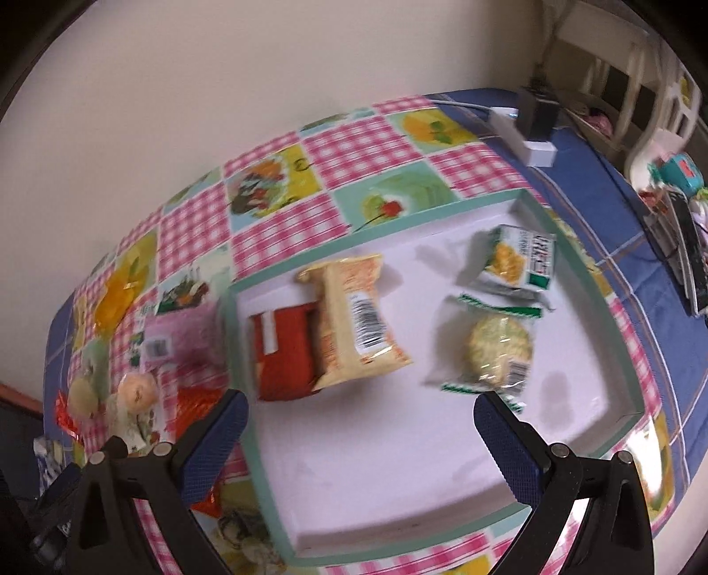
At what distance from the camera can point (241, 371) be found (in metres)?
0.197

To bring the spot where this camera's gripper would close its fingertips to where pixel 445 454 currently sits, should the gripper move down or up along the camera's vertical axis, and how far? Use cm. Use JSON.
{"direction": "down", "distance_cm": 6.3}

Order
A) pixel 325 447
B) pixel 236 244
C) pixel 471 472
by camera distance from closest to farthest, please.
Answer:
1. pixel 471 472
2. pixel 325 447
3. pixel 236 244

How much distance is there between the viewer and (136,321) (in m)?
0.273

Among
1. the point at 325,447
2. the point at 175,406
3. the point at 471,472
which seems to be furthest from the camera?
the point at 175,406

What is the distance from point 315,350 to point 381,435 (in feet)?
0.251

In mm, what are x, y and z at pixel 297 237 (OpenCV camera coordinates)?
(-63, -75, 265)

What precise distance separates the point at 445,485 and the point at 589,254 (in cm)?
25.4

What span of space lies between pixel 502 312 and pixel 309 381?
147 mm

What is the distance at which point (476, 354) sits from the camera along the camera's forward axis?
164mm

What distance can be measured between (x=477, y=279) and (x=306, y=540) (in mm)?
252

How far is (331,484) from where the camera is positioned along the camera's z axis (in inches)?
6.63

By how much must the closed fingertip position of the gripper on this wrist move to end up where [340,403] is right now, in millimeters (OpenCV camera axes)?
(-15, 31, 62)

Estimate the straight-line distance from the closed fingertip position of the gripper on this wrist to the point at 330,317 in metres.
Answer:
0.058

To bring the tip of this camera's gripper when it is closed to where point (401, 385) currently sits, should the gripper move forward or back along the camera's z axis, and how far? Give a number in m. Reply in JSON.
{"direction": "forward", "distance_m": 0.059}

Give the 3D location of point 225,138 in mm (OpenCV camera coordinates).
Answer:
(-203, -263, 316)

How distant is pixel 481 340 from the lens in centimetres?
16.7

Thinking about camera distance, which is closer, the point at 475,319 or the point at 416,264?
the point at 475,319

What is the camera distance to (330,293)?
0.585 feet

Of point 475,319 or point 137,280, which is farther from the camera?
point 137,280

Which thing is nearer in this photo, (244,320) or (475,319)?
(475,319)

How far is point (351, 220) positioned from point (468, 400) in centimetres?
19.5

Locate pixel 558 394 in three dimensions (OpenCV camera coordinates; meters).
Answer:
(0.152, 0.063, 0.160)

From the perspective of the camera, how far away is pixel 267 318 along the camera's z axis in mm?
201

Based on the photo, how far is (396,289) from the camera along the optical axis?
0.719ft

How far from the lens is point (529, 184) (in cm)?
24.4

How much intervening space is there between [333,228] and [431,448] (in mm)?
214
